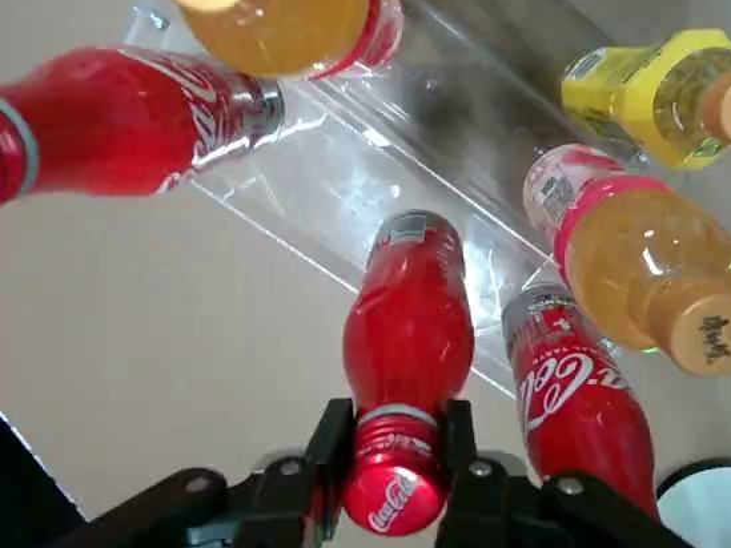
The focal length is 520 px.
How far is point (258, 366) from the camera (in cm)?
51.4
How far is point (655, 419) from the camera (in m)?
0.518
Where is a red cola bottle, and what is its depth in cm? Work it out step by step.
Pixel: (409, 330)
Endpoints: (348, 373), (466, 373)
Size in the image = 466 - 348 = 118 px
True size ≈ 3.7 cm
Depth = focal length · true size / size in the image = 520 · 3.7 / 118 = 16.3 cm
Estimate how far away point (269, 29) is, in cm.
15.7
